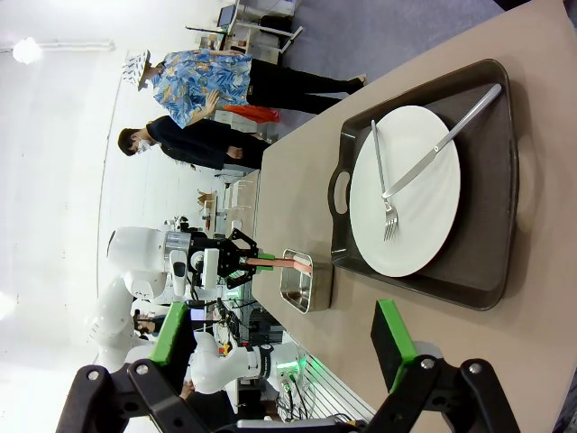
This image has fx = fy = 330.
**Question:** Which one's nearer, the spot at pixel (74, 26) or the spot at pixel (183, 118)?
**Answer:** The spot at pixel (183, 118)

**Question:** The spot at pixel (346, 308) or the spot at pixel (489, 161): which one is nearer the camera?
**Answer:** The spot at pixel (489, 161)

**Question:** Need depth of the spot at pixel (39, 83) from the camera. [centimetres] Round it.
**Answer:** 364 cm

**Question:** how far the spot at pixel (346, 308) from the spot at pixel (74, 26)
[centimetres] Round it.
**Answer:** 528 cm

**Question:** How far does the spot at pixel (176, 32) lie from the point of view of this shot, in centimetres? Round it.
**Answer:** 402 cm

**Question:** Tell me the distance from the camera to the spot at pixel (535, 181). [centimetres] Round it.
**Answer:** 28 cm

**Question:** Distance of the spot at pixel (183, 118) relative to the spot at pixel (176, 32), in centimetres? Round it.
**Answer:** 314 cm

